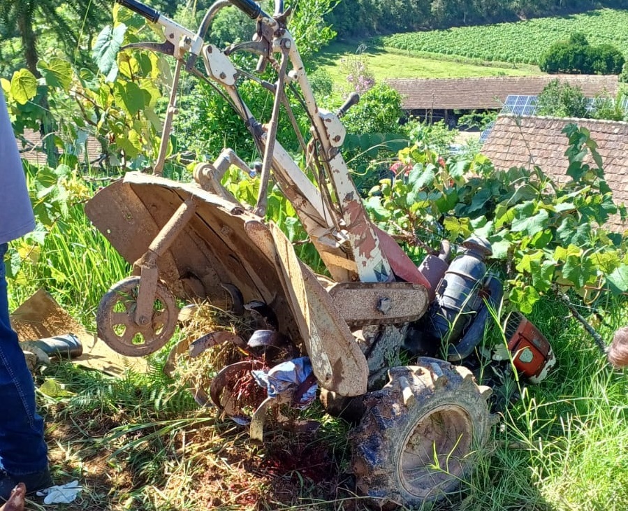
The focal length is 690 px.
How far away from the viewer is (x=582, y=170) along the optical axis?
4793mm

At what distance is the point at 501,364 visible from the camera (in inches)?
156

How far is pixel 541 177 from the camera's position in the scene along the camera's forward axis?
15.3ft

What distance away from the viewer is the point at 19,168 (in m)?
2.73

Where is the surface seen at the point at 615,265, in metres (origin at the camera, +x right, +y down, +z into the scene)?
(1.70, 0.06, 3.91)

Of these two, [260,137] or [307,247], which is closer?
[260,137]

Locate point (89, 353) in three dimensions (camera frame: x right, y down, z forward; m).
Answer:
(-1.37, 0.60, 4.23)

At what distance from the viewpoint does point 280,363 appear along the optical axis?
10.5 ft

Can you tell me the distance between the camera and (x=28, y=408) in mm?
2805

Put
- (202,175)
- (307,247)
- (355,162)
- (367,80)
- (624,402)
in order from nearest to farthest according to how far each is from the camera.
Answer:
1. (202,175)
2. (624,402)
3. (307,247)
4. (355,162)
5. (367,80)

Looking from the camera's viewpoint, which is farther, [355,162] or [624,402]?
[355,162]

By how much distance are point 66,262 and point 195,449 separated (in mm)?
2186

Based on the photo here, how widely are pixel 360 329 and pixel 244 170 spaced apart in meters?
0.95

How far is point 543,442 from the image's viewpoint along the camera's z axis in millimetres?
3691

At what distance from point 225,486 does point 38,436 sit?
0.86 metres

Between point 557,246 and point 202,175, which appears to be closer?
point 202,175

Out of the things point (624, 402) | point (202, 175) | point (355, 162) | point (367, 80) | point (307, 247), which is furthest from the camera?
point (367, 80)

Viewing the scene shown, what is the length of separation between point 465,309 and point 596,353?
1051mm

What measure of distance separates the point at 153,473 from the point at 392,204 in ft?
7.99

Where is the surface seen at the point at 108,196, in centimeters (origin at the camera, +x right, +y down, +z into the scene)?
(-101, -29, 341)

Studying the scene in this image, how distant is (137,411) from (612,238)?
3254 mm

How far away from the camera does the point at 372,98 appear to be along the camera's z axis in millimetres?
16281

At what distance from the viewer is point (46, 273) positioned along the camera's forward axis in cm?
507
